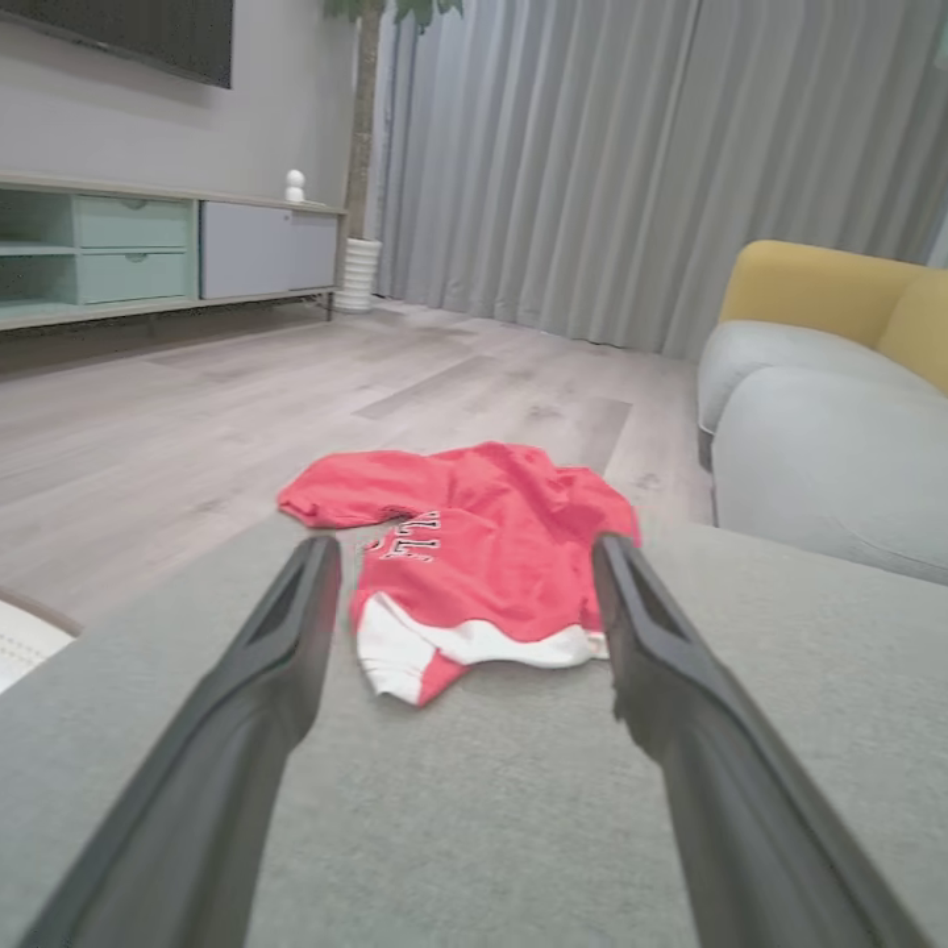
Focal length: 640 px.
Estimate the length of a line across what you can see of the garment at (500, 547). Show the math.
Real size ≈ 16.4 cm
Edges: (358, 584), (634, 514)
Apparent size = √((634 - 358)² + (584 - 514)²) = 285 px
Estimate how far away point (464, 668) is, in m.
0.30
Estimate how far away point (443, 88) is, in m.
3.52
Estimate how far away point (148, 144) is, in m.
2.21
